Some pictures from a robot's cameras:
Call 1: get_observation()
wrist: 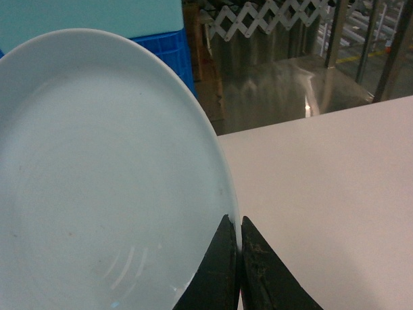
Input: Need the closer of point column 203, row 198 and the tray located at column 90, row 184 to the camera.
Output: Point column 203, row 198.
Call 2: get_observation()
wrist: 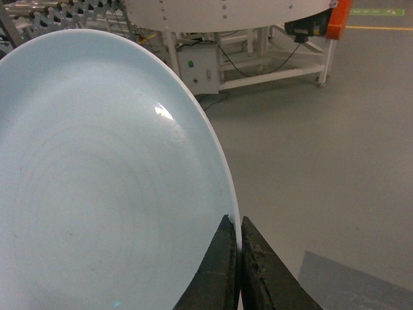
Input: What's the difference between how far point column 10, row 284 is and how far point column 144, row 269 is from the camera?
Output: 0.9 in.
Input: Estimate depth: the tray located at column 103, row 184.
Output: 5.2 in.
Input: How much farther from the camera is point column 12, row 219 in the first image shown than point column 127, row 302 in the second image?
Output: 1.0 in.
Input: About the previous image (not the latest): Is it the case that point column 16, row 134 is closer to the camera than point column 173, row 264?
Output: No.
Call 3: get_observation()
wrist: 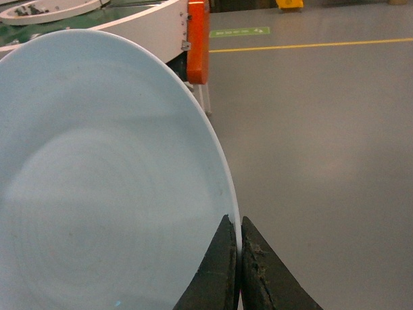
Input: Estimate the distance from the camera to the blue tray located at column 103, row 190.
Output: 5.2 in.
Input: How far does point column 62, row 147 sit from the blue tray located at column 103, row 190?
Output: 1.4 in.
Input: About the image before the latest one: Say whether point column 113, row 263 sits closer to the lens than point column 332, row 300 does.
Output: Yes.
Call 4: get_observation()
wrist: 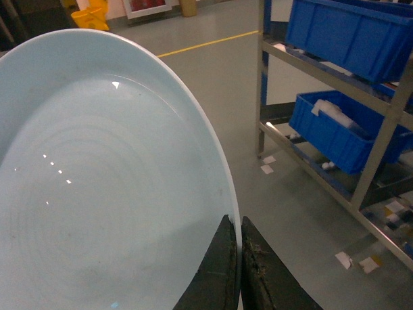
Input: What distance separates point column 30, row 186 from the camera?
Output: 5.7 in.
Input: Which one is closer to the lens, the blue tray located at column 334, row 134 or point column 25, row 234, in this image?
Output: Point column 25, row 234.
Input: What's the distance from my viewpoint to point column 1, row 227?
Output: 5.6 in.
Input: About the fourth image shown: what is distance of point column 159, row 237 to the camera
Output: 4.6 in.
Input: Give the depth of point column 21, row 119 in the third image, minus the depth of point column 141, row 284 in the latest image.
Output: 1.1 in.
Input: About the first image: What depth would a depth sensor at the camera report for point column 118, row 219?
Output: 5.0 in.
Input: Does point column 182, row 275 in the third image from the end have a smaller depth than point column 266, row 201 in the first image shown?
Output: Yes.
